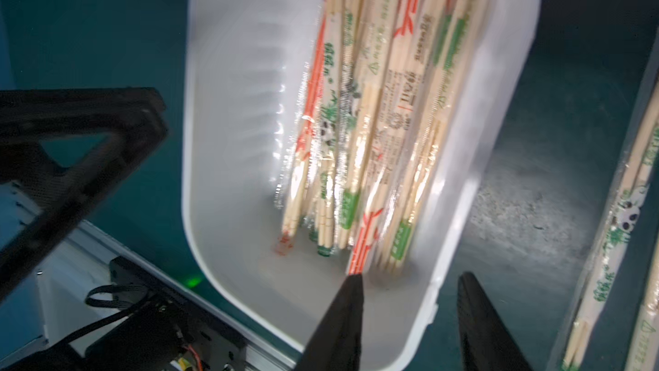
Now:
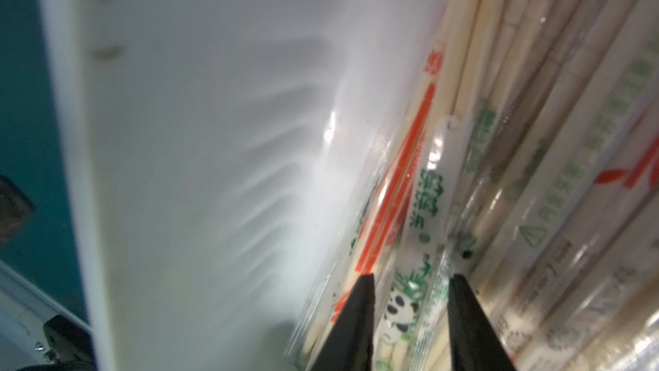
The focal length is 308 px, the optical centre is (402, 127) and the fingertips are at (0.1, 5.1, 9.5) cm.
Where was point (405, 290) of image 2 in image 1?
[327, 116]
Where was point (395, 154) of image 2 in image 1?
[316, 44]
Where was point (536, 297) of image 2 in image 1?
[384, 106]
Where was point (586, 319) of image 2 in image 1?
[401, 106]
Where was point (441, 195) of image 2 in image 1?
[333, 54]
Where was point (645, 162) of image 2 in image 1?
[405, 22]
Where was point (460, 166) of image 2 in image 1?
[340, 40]
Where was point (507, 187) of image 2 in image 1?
[362, 50]
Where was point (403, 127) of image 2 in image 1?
[318, 30]
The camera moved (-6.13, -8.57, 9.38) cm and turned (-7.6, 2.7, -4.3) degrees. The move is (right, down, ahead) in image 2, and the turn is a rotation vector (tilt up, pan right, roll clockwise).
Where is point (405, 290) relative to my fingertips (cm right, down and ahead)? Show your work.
Match in image 1: (327, 116)
Lens distortion: small
Without the rotation = (327, 116) rotated by (7.6, -2.7, 4.3) degrees = (313, 68)
Shift in y = 68 − 290 = -222 px
Pixels from centre = 68 − 127 = -59 px
Depth = (focal length × move down − pixels from centre × move ahead) ÷ shift = (308 × (-8.57) − (-59) × 9.38) ÷ (-222) = (-2639.56 − (-553.42)) ÷ (-222) = -2086.14 ÷ (-222) = 9.4 cm
Right of the camera ≈ 0.1 cm
Down from the camera ≈ 4.7 cm
Offset = (right, down, depth) − fingertips = (0.1, 4.7, 9.4) − (0.1, 5.1, 9.5) = (0.0, -0.4, -0.1) cm
Between the fingers? yes
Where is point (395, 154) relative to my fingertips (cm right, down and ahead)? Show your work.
Match in image 1: (316, 44)
Lens distortion: small, but non-square pixels can throw off triangulation
Depth by eye ≈ 9.8 cm
Right of the camera = (x − centre x) × depth ÷ focal length = (395 − 402) × 9.8 ÷ 308 = -0.2 cm
Down from the camera = (y − centre y) × depth ÷ focal length = (154 − 127) × 9.8 ÷ 308 = 0.9 cm
Offset = (right, down, depth) − fingertips = (-0.2, 0.9, 9.8) − (0.1, 5.1, 9.5) = (-0.3, -4.2, 0.3) cm
Between the fingers? no
